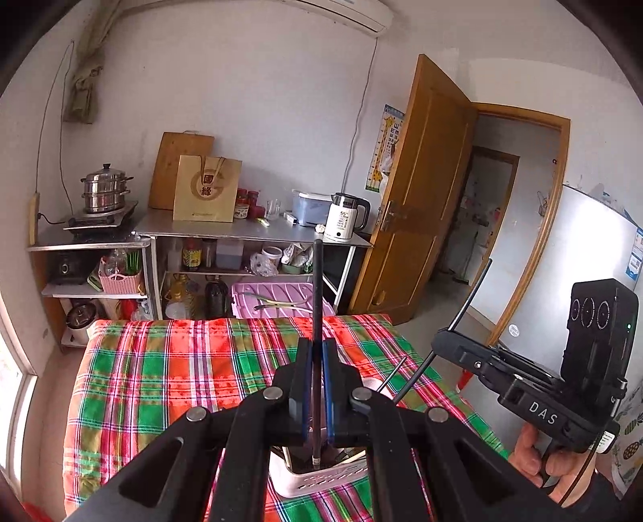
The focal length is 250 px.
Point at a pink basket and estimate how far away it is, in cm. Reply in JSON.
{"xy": [117, 283], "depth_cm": 84.3}
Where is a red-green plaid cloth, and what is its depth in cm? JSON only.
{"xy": [141, 374], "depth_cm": 33.9}
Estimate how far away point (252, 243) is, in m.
1.52
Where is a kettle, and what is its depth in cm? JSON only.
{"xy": [342, 214], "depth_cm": 121.5}
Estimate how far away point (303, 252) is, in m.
1.58
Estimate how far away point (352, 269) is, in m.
1.48
